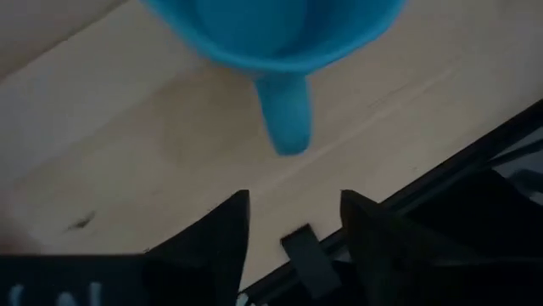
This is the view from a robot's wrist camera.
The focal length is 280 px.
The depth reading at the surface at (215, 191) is 18.7 cm.
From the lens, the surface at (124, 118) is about 16.3 cm away.
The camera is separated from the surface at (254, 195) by 19.4 cm.
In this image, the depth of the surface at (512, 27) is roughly 20.4 cm.
